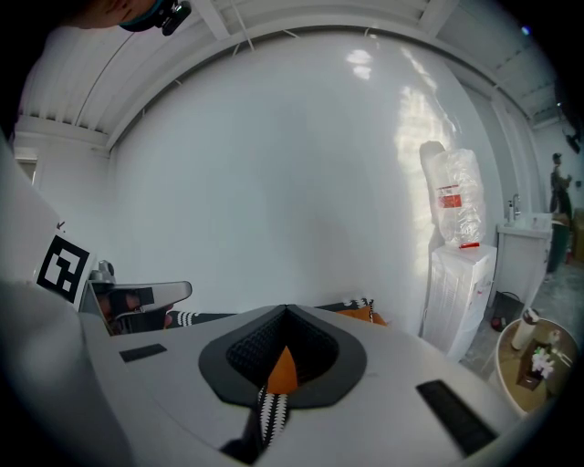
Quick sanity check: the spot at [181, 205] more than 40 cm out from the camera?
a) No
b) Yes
b)

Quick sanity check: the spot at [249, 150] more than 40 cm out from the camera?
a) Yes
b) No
a)

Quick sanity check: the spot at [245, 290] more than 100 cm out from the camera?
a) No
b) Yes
a)

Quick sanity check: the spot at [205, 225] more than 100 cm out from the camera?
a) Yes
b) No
b)

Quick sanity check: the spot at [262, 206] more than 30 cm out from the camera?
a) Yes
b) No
a)

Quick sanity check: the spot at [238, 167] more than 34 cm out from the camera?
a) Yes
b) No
a)

